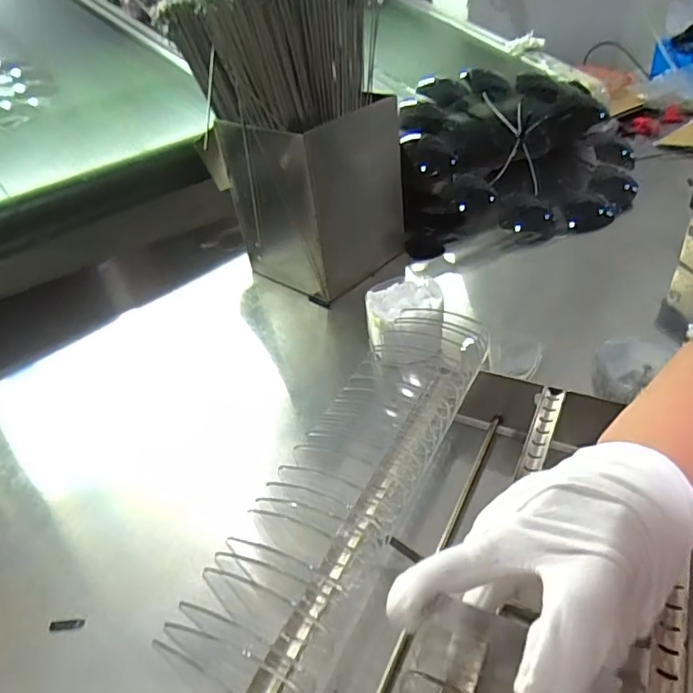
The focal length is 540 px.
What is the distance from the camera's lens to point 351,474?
56.5 cm

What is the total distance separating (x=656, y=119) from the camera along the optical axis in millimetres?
1027

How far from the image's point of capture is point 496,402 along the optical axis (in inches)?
17.86

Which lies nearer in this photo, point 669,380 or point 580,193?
point 669,380

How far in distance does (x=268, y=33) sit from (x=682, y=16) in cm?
116.2

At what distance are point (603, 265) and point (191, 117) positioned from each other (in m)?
0.608

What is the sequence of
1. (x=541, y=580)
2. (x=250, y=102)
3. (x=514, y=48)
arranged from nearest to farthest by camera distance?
(x=541, y=580)
(x=250, y=102)
(x=514, y=48)

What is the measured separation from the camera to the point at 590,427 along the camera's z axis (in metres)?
0.422

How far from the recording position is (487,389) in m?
0.448

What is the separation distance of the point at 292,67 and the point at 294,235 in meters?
0.177

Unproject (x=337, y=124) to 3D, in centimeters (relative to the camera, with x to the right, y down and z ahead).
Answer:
(-0.9, -23.1, 56.0)

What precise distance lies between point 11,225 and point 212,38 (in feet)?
1.202

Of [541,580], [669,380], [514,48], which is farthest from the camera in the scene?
[514,48]

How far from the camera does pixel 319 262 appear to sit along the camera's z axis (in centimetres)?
62.9

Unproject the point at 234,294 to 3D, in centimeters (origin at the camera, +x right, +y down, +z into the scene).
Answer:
(-15.7, -7.3, 75.4)

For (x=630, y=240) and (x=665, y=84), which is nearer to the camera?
(x=630, y=240)

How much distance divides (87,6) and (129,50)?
18.9 centimetres

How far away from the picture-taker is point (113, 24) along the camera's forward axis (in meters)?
1.018

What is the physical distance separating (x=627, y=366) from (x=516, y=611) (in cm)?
42.4

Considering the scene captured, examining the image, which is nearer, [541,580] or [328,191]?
[541,580]

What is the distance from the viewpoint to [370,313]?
21.21 inches

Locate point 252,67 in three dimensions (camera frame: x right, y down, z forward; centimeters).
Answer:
(-9.0, -26.8, 51.6)

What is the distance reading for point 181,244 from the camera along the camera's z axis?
35.04 inches
